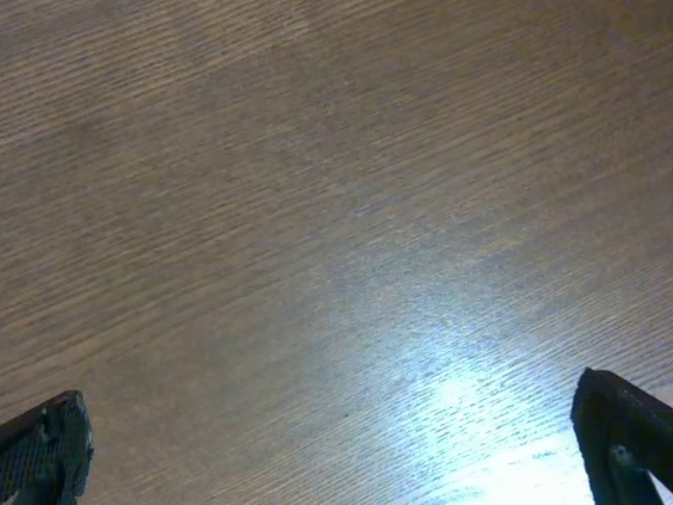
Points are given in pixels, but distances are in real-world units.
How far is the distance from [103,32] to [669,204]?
32.5 cm

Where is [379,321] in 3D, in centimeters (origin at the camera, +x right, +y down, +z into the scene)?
(2.2, 3.7, 24.3)

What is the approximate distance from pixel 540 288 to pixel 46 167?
0.262m

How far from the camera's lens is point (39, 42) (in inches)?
7.30

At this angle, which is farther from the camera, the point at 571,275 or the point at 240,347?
the point at 571,275

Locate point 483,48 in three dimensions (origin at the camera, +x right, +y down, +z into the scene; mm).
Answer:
(76, -106, 241)

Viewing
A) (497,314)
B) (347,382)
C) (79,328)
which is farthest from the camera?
(497,314)

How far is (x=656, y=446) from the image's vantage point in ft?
0.229

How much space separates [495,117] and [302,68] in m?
0.107

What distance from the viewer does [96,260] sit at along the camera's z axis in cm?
20.1

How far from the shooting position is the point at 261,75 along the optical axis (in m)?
0.212

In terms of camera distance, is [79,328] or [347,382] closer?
[79,328]

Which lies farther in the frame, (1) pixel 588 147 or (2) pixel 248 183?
(1) pixel 588 147

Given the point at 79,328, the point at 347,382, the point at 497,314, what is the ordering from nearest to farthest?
the point at 79,328
the point at 347,382
the point at 497,314

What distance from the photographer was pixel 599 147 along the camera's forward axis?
26.7 centimetres

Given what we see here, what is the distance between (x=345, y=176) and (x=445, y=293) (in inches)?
3.33

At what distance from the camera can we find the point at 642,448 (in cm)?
7.3

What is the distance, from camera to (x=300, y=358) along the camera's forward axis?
23.3 cm

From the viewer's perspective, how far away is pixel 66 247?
0.197 m

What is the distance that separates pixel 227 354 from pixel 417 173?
0.133m

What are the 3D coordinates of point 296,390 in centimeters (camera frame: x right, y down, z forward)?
(-2.1, 7.1, 23.4)

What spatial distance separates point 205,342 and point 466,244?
0.146 meters

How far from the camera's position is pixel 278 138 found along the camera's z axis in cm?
21.7
